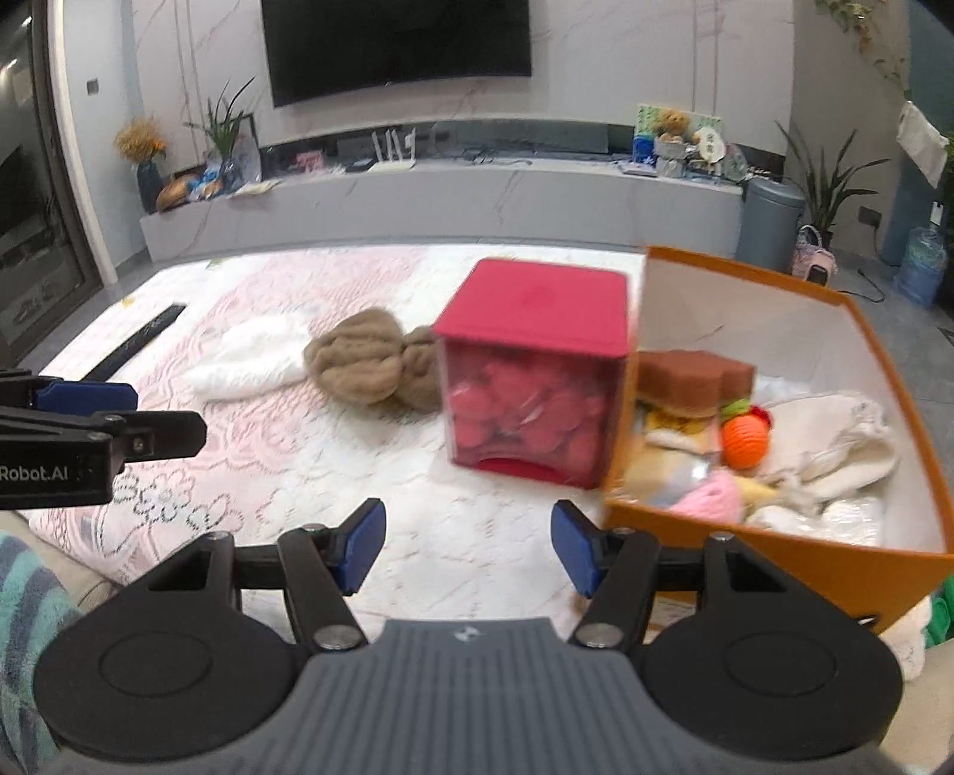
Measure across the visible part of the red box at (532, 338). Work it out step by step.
True span ≈ 15.6 cm
Edges: (508, 474), (546, 263)
Apparent span = sqrt((546 - 508)^2 + (474 - 263)^2) = 214 px
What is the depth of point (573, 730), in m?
0.041
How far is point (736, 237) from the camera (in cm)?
148.5
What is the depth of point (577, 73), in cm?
140.2
